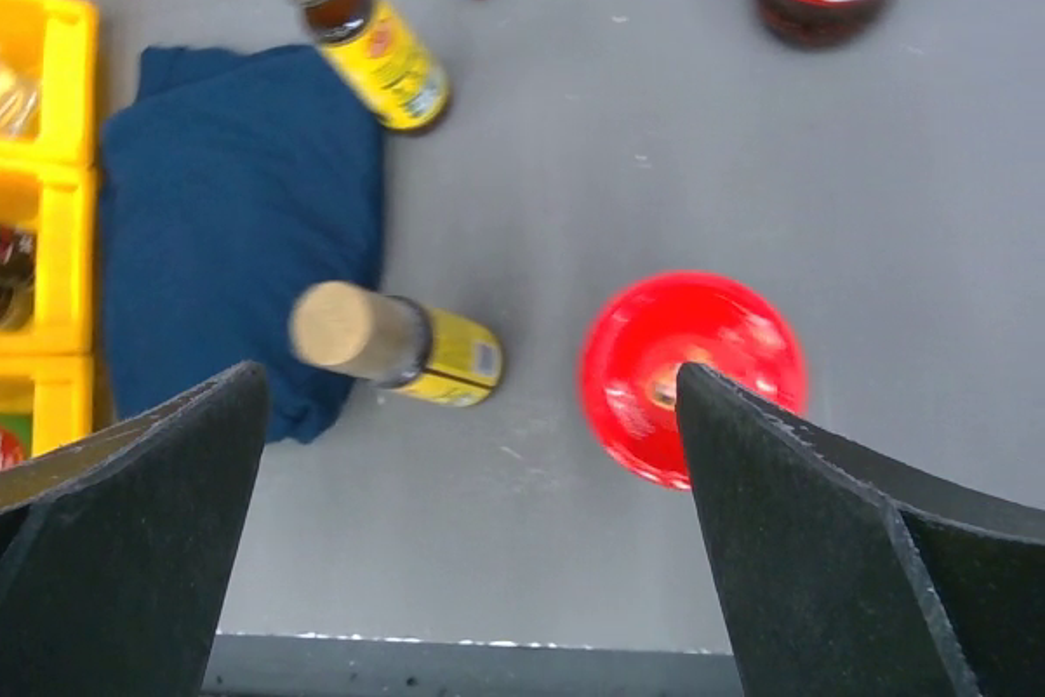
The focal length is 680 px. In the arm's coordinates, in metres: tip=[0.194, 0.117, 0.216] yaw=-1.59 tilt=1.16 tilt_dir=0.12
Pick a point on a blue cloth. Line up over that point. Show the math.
Blue cloth: at (242, 188)
Spot straight below the gripper: (597, 429)
Error right in the image ≈ -0.186 m
Error up in the image ≈ 0.131 m
Image right, in the arm's axes = (cos(yaw), sin(yaw)) = (cos(-1.59), sin(-1.59)) = (-0.019, -1.000)
Image up, in the arm's axes = (-sin(yaw), cos(yaw)) = (1.000, -0.019)
Move = error right × image right + error up × image up = -0.186 × (-0.019, -1.000) + 0.131 × (1.000, -0.019) = (0.135, 0.184) m
Goal = tip + move = (0.194, 0.117) + (0.135, 0.184) = (0.329, 0.301) m
Distance to move = √(0.135² + 0.184²) = 0.228 m
Lined up before the move (within 0.02 m)? 0.228 ≥ 0.02, so no
